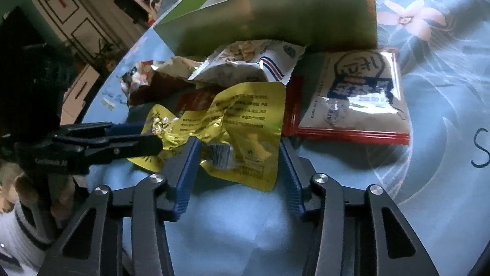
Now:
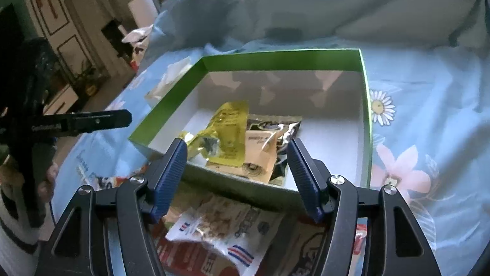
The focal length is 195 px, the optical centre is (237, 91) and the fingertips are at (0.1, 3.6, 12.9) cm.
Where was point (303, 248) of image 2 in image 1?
[336, 66]
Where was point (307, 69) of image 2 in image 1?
out of view
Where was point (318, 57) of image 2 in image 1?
out of view
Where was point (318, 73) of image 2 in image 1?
out of view
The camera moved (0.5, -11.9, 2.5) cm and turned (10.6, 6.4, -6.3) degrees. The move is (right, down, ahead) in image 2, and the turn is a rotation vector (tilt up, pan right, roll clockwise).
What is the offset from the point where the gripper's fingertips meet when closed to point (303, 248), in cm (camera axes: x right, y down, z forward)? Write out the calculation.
Match in image 1: (336, 66)
Lens distortion: too large to triangulate
Estimated depth ≈ 12.0 cm
Right of the camera ≈ 5.6 cm
Down from the camera ≈ 13.5 cm
From the fingertips = (right, down, depth) - fingertips = (5.6, 13.5, 12.0) - (0.1, 3.6, 12.9) = (5.5, 9.9, -0.9) cm
Would the fingertips close on that exact spot? no
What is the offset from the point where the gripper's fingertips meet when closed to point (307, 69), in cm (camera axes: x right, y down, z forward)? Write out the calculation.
Match in image 1: out of view, so can't triangulate
Estimated depth ≈ 27.7 cm
Right of the camera ≈ 10.4 cm
Down from the camera ≈ -3.2 cm
From the fingertips = (right, down, depth) - fingertips = (10.4, -3.2, 27.7) - (0.1, 3.6, 12.9) = (10.3, -6.8, 14.8) cm
Would the fingertips close on that exact spot? no
